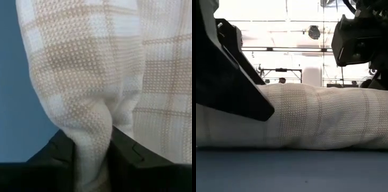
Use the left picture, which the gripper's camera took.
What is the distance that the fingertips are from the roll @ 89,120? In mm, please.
38
